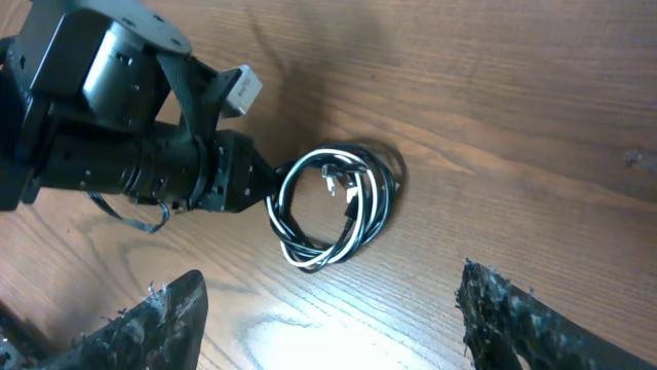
viewer distance to the surface at (23, 207) (m):
0.55
the surface at (182, 173) camera range (m):
0.24
the surface at (487, 40) depth (m):
0.32
Euclidean the surface at (23, 207)–the surface at (622, 66) (m):
0.81
the surface at (325, 145) z distance from camera (m):
0.35
range delta the surface at (29, 310) minus the surface at (37, 161) (m):
0.31
the surface at (622, 66) z-depth (m):
0.27
